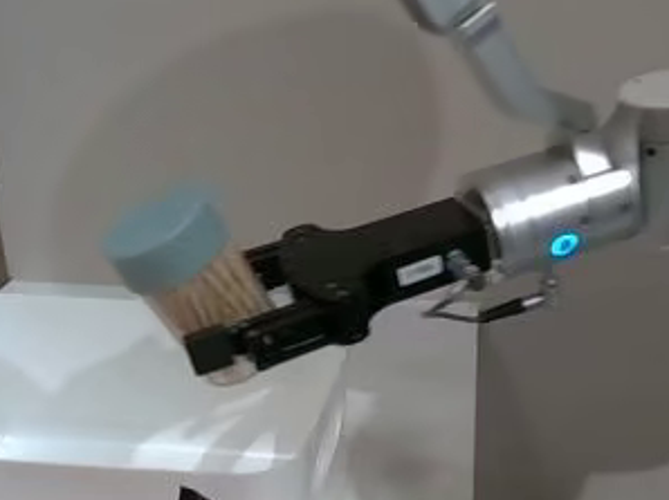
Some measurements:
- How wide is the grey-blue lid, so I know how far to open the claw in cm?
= 4.8
